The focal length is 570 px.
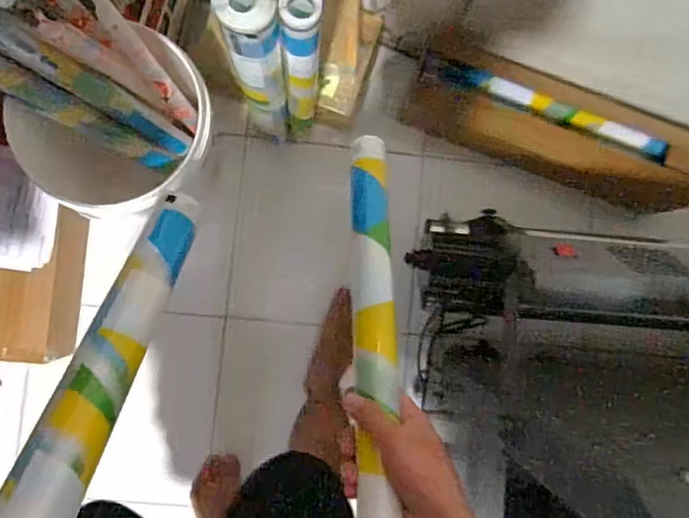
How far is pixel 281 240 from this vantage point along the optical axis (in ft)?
4.14

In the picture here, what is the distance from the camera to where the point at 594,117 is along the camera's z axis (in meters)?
1.17

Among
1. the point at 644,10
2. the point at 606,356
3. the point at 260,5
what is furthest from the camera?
the point at 644,10

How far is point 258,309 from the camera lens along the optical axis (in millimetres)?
1259

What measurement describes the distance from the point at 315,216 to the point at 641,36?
72.9 cm

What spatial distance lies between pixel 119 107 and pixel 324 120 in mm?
421

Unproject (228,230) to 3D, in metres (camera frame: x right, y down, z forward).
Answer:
(-0.251, -0.061, 1.231)

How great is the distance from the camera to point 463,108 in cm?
122.5

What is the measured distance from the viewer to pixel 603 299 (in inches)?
29.25

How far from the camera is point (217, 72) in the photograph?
119.3cm

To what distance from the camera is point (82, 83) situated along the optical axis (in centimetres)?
86.2

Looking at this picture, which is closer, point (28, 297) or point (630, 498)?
point (630, 498)

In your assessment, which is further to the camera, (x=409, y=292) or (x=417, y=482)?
(x=409, y=292)

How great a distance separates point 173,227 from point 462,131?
74.5 cm

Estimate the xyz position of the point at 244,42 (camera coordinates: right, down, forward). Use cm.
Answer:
(-12.2, -26.5, 68.4)

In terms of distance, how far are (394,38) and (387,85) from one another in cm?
10.4

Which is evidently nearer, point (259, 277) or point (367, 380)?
point (367, 380)

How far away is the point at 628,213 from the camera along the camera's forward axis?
1.21 metres

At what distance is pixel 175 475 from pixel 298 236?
0.56 m

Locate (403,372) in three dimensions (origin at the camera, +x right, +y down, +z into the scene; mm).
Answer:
(126, 242, 1234)

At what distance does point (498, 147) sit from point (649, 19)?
1.215 feet

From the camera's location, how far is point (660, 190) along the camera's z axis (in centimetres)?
116.9

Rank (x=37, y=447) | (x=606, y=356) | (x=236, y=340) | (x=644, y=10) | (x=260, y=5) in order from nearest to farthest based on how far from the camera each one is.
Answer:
(x=37, y=447) → (x=260, y=5) → (x=606, y=356) → (x=644, y=10) → (x=236, y=340)
